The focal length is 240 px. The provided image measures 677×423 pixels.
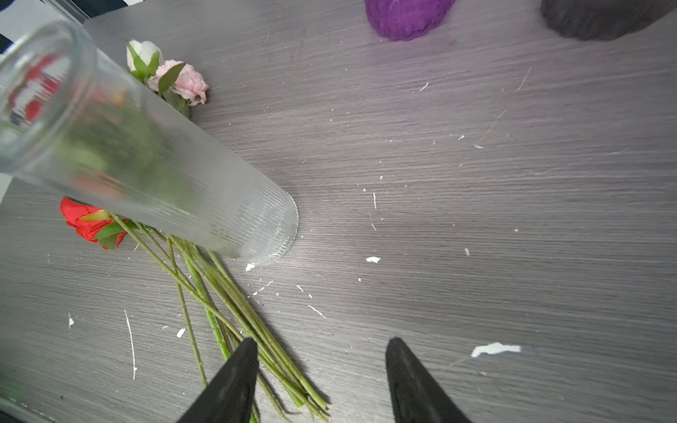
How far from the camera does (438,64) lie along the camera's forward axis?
27.2cm

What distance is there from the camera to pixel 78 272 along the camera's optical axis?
1.146 feet

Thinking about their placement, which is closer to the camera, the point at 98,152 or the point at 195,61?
the point at 98,152

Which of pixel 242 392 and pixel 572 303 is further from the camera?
pixel 572 303

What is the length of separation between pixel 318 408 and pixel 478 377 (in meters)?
0.133

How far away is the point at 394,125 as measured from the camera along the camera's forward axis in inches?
10.47

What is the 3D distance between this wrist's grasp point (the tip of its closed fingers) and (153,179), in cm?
11.5

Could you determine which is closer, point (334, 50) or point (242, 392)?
point (242, 392)

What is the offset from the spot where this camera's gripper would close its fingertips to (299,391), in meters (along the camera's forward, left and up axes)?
(0.120, 0.020, -0.100)

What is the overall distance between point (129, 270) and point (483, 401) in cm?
41.1

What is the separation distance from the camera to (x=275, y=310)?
24.5 centimetres

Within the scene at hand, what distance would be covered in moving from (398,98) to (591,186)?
186 mm

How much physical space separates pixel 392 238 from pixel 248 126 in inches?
9.50

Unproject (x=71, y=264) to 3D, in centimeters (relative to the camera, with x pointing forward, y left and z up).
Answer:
(35.9, 38.0, -7.2)

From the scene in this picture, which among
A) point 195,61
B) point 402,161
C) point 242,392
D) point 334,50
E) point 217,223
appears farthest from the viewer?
point 195,61

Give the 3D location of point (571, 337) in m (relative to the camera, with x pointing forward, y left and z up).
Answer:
(0.174, -0.182, -0.085)

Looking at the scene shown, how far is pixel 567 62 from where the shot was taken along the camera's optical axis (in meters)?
0.230

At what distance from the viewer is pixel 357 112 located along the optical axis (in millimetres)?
285

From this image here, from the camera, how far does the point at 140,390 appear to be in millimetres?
266

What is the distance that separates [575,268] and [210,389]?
0.256 m

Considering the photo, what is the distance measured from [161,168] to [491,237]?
249mm

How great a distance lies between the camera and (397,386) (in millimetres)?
81

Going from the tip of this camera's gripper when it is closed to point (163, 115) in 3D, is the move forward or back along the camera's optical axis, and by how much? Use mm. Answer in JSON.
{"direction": "forward", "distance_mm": 34}

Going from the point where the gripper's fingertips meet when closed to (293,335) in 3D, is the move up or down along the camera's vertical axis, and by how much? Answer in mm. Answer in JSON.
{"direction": "down", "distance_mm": 62}

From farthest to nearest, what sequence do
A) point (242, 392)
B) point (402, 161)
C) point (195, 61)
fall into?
point (195, 61) > point (402, 161) > point (242, 392)

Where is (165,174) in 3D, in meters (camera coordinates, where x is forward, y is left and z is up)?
(0.129, 0.085, 0.020)

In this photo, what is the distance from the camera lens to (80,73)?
9.3 centimetres
